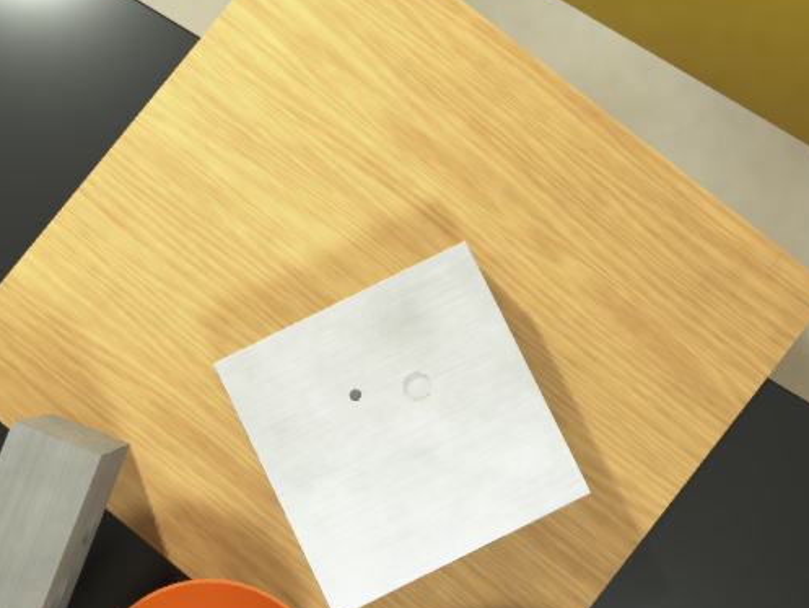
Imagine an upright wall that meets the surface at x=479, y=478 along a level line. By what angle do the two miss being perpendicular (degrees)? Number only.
0

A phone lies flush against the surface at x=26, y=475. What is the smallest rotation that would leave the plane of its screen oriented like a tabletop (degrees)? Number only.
0

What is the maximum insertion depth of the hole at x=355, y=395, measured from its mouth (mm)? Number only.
9

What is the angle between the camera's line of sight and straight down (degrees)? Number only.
4

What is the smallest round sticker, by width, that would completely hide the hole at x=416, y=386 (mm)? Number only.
18

